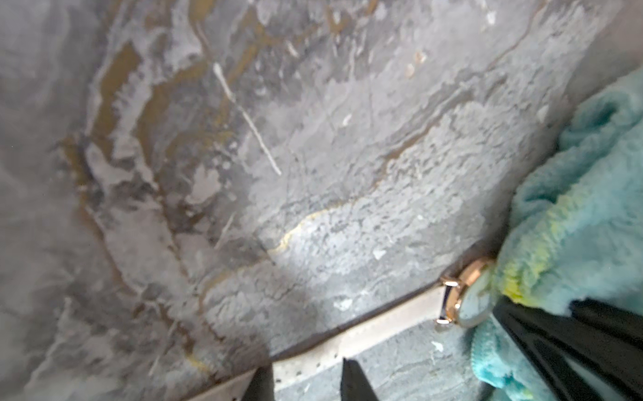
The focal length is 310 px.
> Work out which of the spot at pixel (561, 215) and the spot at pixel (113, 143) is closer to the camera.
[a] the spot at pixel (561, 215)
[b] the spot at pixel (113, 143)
b
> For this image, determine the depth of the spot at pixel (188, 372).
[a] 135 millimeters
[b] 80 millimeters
b
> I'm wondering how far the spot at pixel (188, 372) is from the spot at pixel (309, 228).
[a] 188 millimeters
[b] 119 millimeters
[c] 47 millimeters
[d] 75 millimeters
c
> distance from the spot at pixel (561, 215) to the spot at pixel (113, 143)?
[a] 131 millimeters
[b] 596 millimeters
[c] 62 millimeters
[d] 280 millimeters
a
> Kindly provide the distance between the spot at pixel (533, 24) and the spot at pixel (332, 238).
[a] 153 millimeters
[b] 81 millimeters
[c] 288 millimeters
b
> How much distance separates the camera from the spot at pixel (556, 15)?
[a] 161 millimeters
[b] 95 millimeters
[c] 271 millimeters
b
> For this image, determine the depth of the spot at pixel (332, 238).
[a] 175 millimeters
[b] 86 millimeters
b
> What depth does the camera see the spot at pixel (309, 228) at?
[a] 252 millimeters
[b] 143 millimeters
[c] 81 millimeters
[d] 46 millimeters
c
